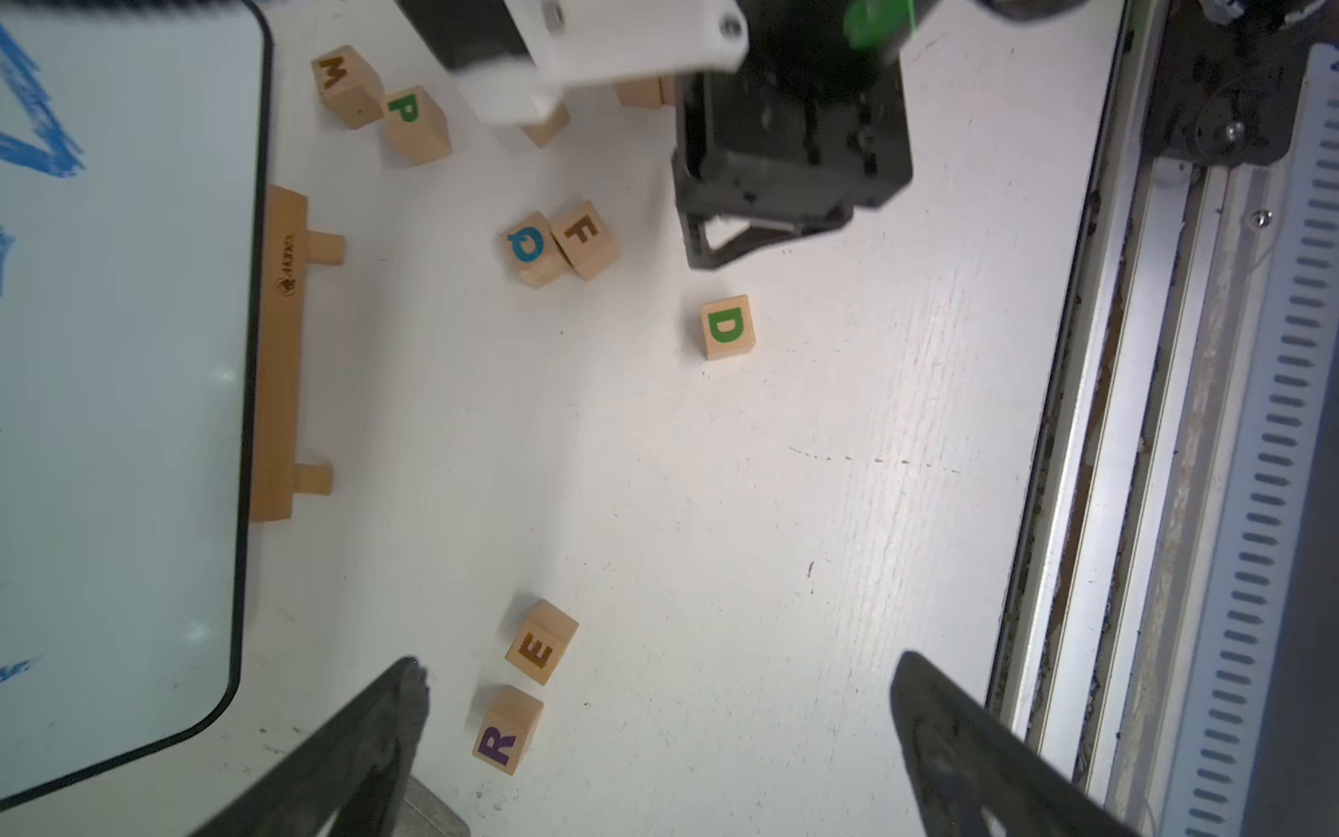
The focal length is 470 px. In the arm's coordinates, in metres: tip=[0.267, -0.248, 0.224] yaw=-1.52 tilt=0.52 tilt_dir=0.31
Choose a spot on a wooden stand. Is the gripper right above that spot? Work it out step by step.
Wooden stand: pixel (295, 245)
Going straight down, the gripper lands at: (709, 506)
Error right in the image ≈ -0.254 m
Error up in the image ≈ 0.155 m
Image right, in the arm's axes = (cos(yaw), sin(yaw)) = (cos(-1.52), sin(-1.52)) = (0.051, -0.999)
Image up, in the arm's axes = (-sin(yaw), cos(yaw)) = (0.999, 0.051)
Move = error right × image right + error up × image up = -0.254 × (0.051, -0.999) + 0.155 × (0.999, 0.051) = (0.142, 0.262) m
New position = tip + move = (0.267, -0.248) + (0.142, 0.262) = (0.409, 0.014) m
Distance to move = √(0.142² + 0.262²) = 0.298 m
Lined up (within 0.02 m)? 0.298 ≥ 0.02, so no
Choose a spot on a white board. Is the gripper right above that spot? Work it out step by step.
White board: pixel (132, 97)
Going straight down, the gripper lands at: (709, 506)
Error right in the image ≈ -0.281 m
Error up in the image ≈ 0.204 m
Image right, in the arm's axes = (cos(yaw), sin(yaw)) = (cos(-1.52), sin(-1.52)) = (0.051, -0.999)
Image up, in the arm's axes = (-sin(yaw), cos(yaw)) = (0.999, 0.051)
Move = error right × image right + error up × image up = -0.281 × (0.051, -0.999) + 0.204 × (0.999, 0.051) = (0.189, 0.291) m
New position = tip + move = (0.267, -0.248) + (0.189, 0.291) = (0.456, 0.043) m
Distance to move = √(0.189² + 0.291²) = 0.347 m
Lined up (within 0.02 m)? 0.347 ≥ 0.02, so no
